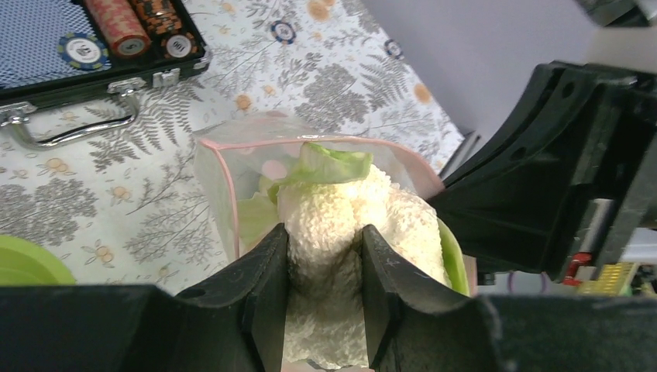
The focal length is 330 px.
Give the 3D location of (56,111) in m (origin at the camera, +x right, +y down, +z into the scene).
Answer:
(-0.271, -0.078, 0.327)

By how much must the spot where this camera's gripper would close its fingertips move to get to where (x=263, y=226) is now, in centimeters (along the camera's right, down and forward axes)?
(-3.0, -0.1, 1.2)

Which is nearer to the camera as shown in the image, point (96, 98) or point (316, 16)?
point (96, 98)

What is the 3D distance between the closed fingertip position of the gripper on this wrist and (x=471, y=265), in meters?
0.10

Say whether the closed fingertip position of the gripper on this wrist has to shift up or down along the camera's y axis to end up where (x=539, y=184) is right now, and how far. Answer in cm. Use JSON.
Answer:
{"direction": "up", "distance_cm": 2.1}

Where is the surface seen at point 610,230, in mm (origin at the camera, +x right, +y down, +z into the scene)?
(126, 18, 148)

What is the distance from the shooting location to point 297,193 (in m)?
0.14

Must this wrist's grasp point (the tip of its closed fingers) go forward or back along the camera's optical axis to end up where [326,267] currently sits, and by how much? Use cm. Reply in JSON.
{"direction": "back", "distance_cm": 2.5}

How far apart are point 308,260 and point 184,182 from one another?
0.961 feet

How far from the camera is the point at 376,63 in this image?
587 mm

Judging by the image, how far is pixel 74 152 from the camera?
1.066ft

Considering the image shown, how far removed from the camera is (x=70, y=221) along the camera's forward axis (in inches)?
12.17

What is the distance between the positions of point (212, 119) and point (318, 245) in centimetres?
33.3

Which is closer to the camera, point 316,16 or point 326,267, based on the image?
point 326,267

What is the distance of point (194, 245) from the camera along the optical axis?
14.08 inches

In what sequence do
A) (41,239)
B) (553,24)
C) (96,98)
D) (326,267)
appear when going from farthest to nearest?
(553,24), (96,98), (41,239), (326,267)

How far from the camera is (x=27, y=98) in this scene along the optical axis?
28.7 centimetres

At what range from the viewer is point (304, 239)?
12.3 centimetres

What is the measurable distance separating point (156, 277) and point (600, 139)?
364 millimetres

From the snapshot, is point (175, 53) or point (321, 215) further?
point (175, 53)

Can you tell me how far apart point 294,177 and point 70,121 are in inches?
12.34

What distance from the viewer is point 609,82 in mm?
132

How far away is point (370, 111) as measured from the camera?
0.55 m

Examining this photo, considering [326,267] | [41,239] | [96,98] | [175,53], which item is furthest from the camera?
[175,53]

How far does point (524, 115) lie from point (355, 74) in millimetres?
418

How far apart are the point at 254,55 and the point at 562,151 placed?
0.41 m

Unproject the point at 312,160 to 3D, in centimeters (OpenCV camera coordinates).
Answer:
(-0.7, -1.2, 14.0)
